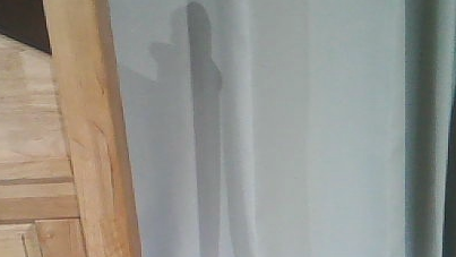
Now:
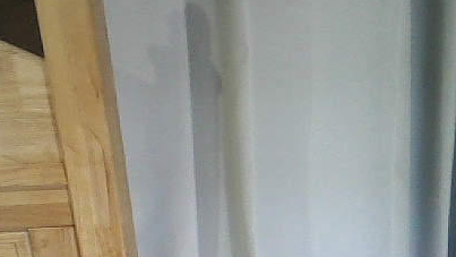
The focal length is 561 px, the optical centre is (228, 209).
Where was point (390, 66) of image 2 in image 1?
[386, 62]
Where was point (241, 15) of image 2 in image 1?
[241, 13]
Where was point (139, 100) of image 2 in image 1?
[142, 96]
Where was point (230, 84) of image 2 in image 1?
[230, 80]
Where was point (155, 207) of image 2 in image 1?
[158, 201]
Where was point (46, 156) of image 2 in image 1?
[53, 150]
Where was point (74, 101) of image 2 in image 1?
[79, 96]
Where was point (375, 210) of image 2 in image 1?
[371, 202]
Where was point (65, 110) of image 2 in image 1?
[71, 105]
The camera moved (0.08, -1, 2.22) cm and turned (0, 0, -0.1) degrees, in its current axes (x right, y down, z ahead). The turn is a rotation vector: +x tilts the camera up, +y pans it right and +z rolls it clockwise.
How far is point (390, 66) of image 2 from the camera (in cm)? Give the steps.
Match in image 1: (386, 62)
Lens distortion: small
With the camera's turn undone = (386, 62) rotated by (0, 0, 0.1) degrees = (386, 62)
Parallax in x = 386 − 390 = -4 px, too small to triangulate
Estimated depth ≈ 74.3 cm
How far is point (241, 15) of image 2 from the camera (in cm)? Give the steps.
Match in image 1: (241, 13)
Lens distortion: small
With the camera's turn undone = (241, 13) rotated by (0, 0, 0.1) degrees = (241, 13)
Parallax in y = 13 − 15 = -2 px, too small to triangulate
Estimated depth ≈ 70.2 cm
